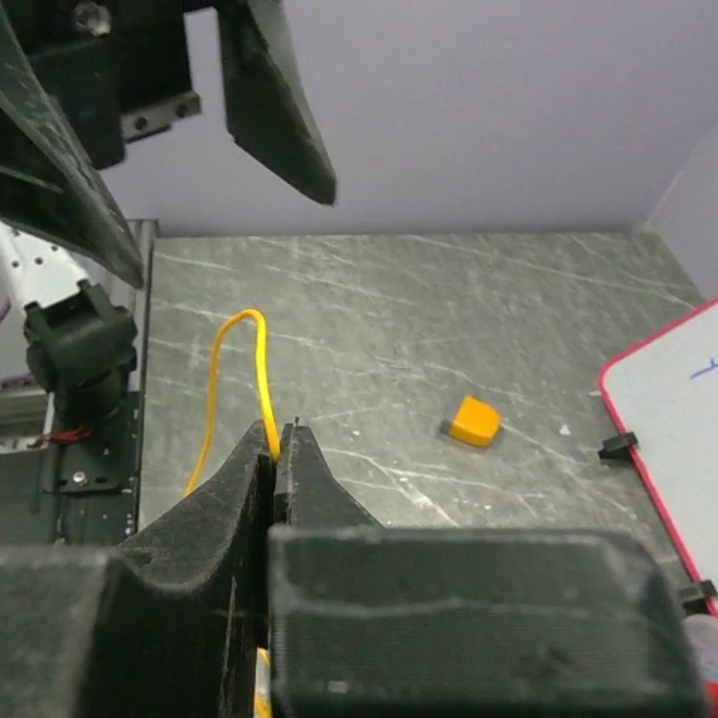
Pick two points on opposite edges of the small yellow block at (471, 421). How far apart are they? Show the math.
Physical size ~ 5.0 cm
Edge pixels: (450, 411), (496, 434)
Apparent size = sqrt((496 - 450)**2 + (434 - 411)**2) = 51 px
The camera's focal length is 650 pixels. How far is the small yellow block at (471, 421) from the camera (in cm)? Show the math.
Depth = focal length * physical size / apparent size = 650 * 5.0 / 51 = 63.7 cm
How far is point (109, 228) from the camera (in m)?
0.202
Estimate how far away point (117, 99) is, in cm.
25.6
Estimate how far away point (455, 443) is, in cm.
65.8
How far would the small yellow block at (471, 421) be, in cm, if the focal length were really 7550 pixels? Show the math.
Depth = focal length * physical size / apparent size = 7550 * 5.0 / 51 = 740.2 cm
